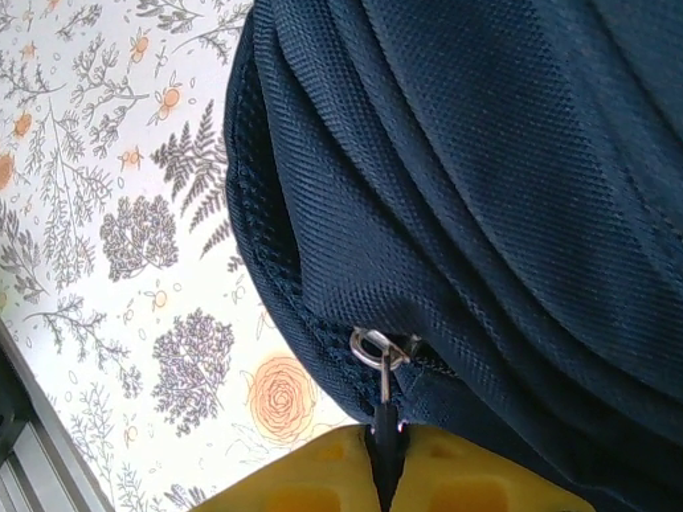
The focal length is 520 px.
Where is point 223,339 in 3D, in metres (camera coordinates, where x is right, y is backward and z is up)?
(-0.058, -0.258, -0.041)

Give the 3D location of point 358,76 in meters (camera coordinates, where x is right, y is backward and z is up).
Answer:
(0.003, -0.094, 0.033)

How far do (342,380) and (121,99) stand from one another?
0.973 ft

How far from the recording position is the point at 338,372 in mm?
122

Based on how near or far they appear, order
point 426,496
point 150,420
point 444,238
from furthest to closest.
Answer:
1. point 150,420
2. point 444,238
3. point 426,496

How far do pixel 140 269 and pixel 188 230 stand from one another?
0.133 ft

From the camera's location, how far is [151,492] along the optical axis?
26.5 cm

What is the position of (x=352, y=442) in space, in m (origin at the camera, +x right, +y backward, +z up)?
(0.002, -0.083, -0.030)

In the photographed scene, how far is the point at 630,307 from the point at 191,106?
27.7 cm

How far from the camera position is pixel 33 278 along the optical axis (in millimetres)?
361

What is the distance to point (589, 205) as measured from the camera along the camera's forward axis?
0.082 meters

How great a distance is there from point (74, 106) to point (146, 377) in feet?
0.690

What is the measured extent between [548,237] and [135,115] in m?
0.310

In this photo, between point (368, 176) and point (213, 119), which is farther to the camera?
point (213, 119)

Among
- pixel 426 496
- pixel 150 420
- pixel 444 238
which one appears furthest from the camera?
pixel 150 420

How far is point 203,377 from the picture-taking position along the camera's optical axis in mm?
260

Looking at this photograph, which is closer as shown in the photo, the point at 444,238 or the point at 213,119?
the point at 444,238

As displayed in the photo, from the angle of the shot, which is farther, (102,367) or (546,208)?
(102,367)

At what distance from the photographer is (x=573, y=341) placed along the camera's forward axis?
9.1 centimetres

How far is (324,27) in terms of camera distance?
0.093 m

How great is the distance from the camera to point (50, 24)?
417 mm

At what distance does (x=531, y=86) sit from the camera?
0.080 metres

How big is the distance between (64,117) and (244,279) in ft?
0.729
